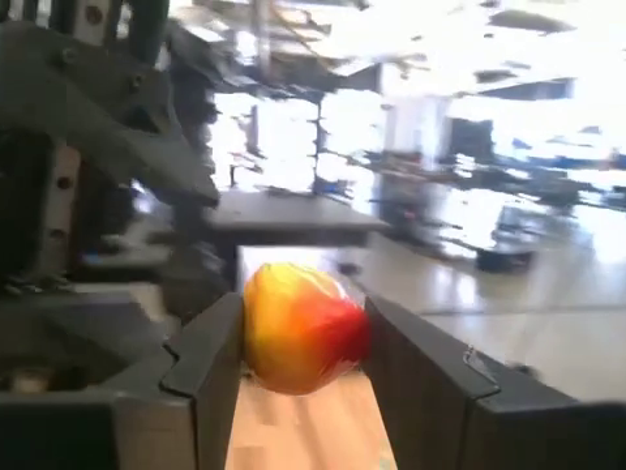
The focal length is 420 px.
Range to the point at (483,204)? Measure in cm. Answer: 472.7 cm
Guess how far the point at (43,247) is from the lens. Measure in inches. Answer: 5.9 in
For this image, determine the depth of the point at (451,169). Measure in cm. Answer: 483.6 cm
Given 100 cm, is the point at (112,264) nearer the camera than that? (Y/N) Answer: Y
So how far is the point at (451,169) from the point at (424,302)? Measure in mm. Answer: 2115 mm
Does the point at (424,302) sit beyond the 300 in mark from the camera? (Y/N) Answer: N
